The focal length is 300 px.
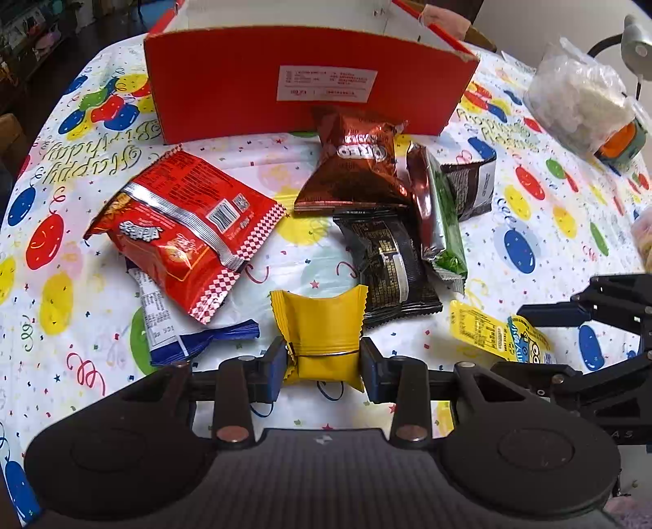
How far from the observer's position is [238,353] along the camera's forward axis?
16.9 centimetres

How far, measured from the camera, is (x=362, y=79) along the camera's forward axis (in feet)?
0.705

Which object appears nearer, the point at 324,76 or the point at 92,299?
the point at 92,299

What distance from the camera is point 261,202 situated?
20.0cm

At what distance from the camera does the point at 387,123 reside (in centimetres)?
20.9

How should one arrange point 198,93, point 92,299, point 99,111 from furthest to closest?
1. point 99,111
2. point 198,93
3. point 92,299

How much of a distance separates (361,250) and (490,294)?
11.6 cm

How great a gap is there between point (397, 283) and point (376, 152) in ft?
0.305

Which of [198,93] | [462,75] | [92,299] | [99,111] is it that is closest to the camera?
[92,299]

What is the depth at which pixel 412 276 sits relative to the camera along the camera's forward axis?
0.183 meters

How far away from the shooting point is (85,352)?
0.486 feet

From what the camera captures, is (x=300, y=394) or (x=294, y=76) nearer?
(x=300, y=394)

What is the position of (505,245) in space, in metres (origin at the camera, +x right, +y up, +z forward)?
(0.167, 0.023, 0.243)

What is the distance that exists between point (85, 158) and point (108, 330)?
18.2cm

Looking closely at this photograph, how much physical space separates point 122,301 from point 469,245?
0.871 ft

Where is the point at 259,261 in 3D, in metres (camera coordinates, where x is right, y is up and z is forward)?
(-0.041, 0.007, 0.197)

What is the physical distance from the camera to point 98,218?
0.146 meters

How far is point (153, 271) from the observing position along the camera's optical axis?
0.152 metres

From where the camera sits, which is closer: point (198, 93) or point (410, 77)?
point (198, 93)

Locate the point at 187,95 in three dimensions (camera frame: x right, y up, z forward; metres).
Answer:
(-0.106, 0.137, 0.193)

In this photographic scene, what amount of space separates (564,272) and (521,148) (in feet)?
0.642

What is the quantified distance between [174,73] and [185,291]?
0.163 meters

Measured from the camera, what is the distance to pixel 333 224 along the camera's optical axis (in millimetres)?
220
